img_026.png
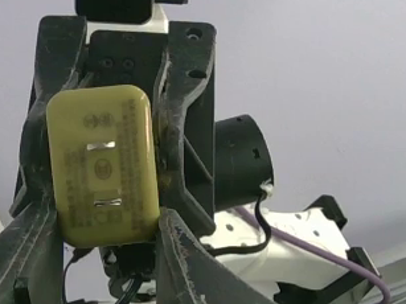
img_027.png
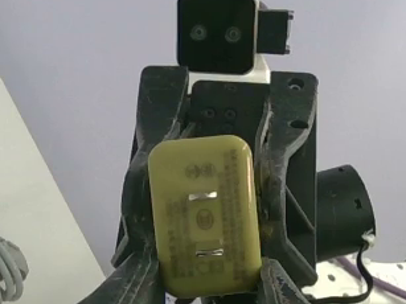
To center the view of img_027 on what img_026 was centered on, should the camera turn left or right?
Right.
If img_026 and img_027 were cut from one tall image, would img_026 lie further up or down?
Down.
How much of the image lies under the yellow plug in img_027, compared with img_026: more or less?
Less.
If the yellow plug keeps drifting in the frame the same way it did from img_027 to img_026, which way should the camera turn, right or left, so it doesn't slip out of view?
Left.
